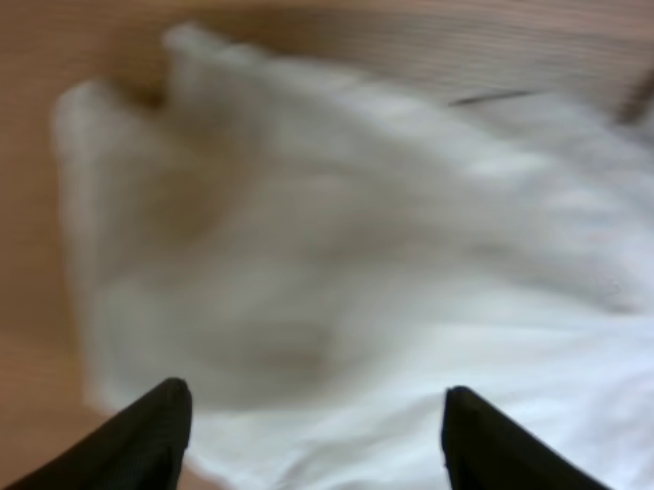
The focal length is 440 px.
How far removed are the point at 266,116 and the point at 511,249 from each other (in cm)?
14.5

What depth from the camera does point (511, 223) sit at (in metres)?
0.231

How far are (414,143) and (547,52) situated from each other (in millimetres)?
73

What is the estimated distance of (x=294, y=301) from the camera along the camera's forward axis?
0.249m

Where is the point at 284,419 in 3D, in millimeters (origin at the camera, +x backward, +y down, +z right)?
(-271, 108, -26)

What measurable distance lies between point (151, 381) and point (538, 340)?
22.8 cm

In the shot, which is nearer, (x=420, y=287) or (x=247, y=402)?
(x=420, y=287)

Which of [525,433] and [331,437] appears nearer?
[525,433]

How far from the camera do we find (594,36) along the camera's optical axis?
206 mm

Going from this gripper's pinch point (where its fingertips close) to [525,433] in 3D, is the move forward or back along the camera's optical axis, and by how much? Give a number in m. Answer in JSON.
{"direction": "back", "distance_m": 0.025}

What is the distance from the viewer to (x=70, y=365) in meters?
0.270

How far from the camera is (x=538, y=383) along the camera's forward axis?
9.99 inches

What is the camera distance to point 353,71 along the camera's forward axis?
0.216 m

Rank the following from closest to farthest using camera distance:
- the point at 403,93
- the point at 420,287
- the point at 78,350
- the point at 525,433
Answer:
the point at 525,433, the point at 403,93, the point at 420,287, the point at 78,350

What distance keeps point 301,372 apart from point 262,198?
0.105 metres

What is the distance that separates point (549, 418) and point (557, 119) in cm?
17.0

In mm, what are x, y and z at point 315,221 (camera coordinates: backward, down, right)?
(-237, -13, -6)

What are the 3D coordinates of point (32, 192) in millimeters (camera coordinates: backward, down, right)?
(-241, -29, -164)

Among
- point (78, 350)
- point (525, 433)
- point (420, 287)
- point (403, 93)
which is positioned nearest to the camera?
point (525, 433)

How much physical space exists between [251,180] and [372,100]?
2.92 inches

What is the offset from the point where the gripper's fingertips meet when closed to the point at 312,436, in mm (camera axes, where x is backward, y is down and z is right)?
(-177, 84, -6)

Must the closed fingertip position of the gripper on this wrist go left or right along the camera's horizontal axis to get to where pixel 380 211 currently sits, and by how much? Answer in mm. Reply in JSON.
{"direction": "right", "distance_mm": 31}

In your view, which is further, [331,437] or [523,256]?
[331,437]

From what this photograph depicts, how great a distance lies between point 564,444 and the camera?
0.864ft

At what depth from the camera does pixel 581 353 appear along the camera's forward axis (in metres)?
0.248

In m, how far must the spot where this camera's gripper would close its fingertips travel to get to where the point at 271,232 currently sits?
0.152

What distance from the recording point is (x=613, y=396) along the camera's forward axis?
253 millimetres
